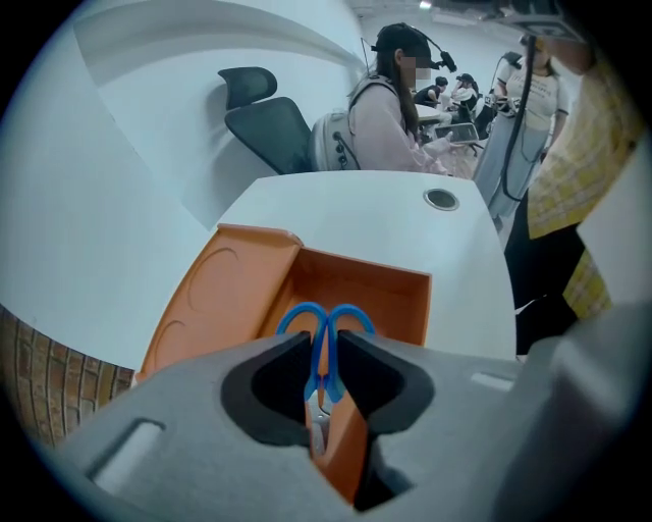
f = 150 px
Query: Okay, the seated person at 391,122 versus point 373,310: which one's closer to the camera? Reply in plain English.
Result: Point 373,310 is closest.
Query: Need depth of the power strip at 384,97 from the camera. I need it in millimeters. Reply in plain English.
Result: I'd need a view that shows the power strip, and this one doesn't.
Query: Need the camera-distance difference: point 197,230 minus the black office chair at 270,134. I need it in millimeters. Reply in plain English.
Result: Something like -137 mm.
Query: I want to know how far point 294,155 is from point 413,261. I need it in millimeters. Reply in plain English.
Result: About 588 mm.
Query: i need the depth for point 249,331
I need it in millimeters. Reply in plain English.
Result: Its depth is about 126 mm.
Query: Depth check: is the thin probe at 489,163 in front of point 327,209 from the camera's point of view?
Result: I can't tell, because I don't see any thin probe.
